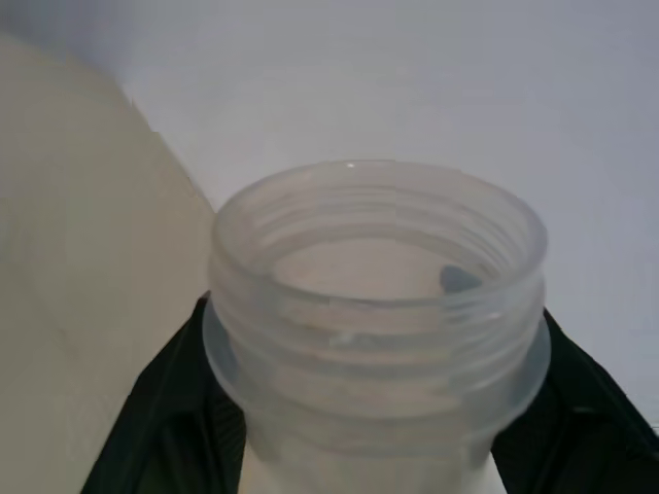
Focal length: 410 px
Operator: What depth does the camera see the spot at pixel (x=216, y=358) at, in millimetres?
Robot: 70 mm
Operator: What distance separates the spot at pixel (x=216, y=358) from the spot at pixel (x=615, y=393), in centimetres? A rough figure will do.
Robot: 7 cm
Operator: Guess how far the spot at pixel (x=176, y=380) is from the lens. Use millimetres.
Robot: 65 mm
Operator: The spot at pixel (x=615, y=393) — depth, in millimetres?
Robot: 64 mm
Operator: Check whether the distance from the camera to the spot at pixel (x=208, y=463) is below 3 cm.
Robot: no
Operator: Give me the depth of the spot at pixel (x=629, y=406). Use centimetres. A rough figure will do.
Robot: 6 cm
